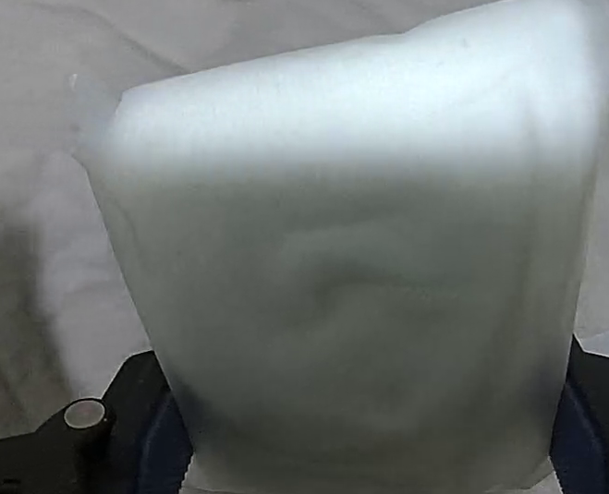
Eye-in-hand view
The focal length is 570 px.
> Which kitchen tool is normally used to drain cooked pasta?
A colander
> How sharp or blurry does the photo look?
Soft and somewhat blurry
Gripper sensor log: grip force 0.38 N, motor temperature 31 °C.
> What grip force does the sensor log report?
The log reports a grip force of 0.38 N.
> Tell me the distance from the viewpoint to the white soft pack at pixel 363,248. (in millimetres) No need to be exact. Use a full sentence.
Seen from the camera, the white soft pack at pixel 363,248 lies at a depth of 77 millimeters.
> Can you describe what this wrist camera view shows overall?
A pale, translucent-looking item fills most of the view, with dark gripper parts at the lower left and lower right. Its upper part is brightly lit while the rest is a dull grey-green. Behind it is a light, wrinkled surface that looks like fabric.
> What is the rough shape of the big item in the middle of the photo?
Four-sided, narrower towards the bottom
